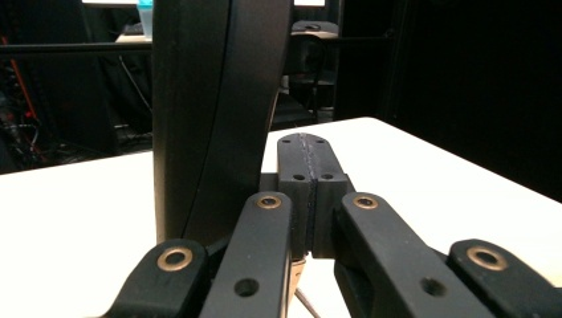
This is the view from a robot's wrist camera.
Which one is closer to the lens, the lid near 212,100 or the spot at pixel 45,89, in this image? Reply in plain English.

Checking the lid near 212,100 against the spot at pixel 45,89, the one with less depth is the lid near 212,100.

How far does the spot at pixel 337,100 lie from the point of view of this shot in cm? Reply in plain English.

The depth of the spot at pixel 337,100 is 144.3 cm.

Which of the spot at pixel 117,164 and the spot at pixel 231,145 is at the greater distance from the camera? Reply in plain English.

Of the pair the spot at pixel 117,164 and the spot at pixel 231,145, the one farther out is the spot at pixel 117,164.

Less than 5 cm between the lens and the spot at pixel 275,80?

no

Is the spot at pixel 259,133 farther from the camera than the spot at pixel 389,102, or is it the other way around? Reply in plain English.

When the spot at pixel 259,133 and the spot at pixel 389,102 are compared by camera distance, the farther is the spot at pixel 389,102.

